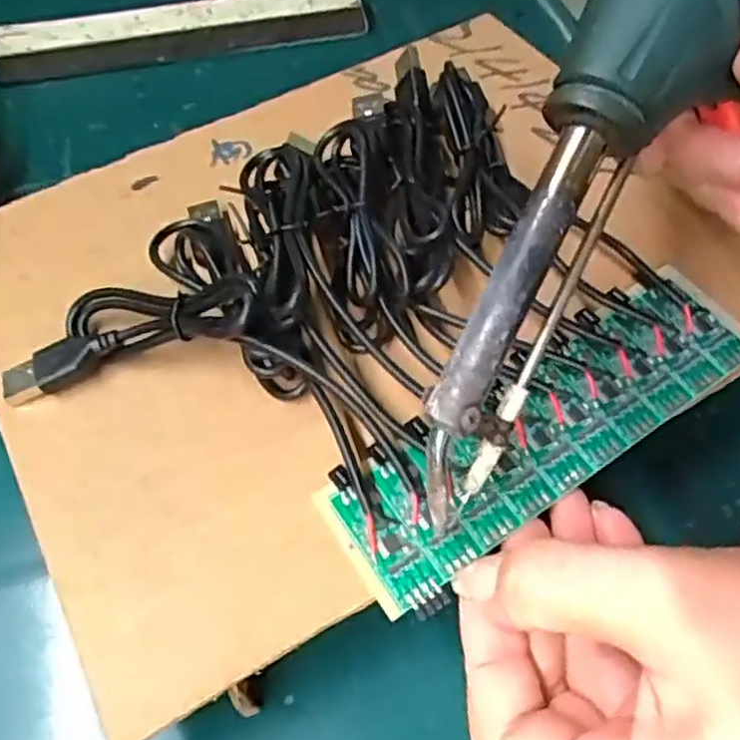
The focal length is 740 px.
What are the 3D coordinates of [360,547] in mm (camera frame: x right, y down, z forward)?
(-2, 48, 207)

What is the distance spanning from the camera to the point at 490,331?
0.597ft

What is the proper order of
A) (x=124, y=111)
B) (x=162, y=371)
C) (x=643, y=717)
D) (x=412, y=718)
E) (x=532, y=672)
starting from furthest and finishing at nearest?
(x=124, y=111), (x=162, y=371), (x=412, y=718), (x=532, y=672), (x=643, y=717)

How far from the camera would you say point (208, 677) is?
19.4cm

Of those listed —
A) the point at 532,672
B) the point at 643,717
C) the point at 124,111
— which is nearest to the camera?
the point at 643,717

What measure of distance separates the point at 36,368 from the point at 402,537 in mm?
129

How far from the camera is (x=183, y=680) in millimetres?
193

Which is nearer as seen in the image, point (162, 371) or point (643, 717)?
point (643, 717)

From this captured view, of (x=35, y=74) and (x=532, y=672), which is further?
(x=35, y=74)

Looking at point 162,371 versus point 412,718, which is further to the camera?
point 162,371

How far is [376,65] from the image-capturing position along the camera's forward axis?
32.9cm

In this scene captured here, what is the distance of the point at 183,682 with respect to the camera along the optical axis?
0.193m

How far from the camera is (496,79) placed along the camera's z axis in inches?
12.65

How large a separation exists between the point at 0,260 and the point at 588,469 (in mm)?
222

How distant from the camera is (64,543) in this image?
0.218 metres

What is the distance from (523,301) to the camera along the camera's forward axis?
183mm

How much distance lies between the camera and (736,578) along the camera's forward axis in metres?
0.153

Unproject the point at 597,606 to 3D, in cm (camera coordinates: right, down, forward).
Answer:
(4.9, 5.1, 16.1)

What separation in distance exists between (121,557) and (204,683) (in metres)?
0.044

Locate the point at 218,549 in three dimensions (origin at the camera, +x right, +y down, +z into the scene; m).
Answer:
(-0.042, 0.050, 0.214)

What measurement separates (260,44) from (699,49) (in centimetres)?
28.5

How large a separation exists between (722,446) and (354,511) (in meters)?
0.132
